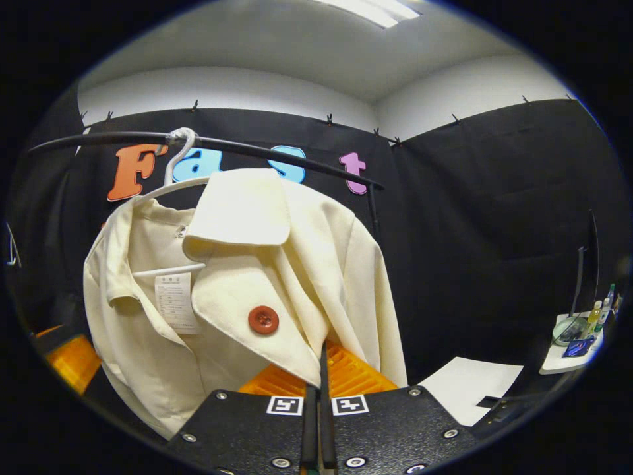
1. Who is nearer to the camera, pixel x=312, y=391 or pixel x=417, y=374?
Pixel x=312, y=391, I think.
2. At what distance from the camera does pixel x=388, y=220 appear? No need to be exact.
Maybe 1226 millimetres.
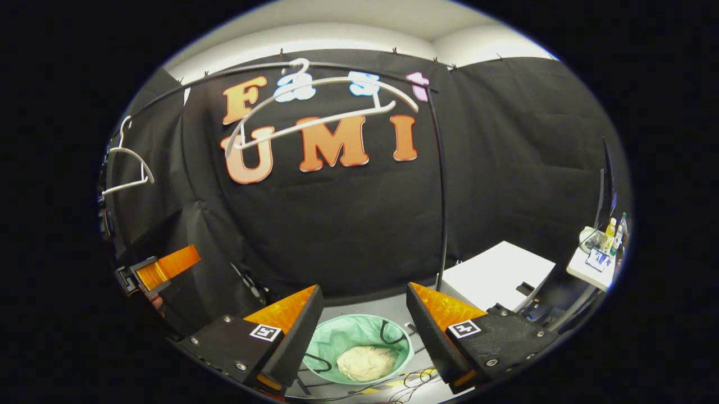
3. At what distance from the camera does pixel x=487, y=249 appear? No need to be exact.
Maybe 1074 millimetres.
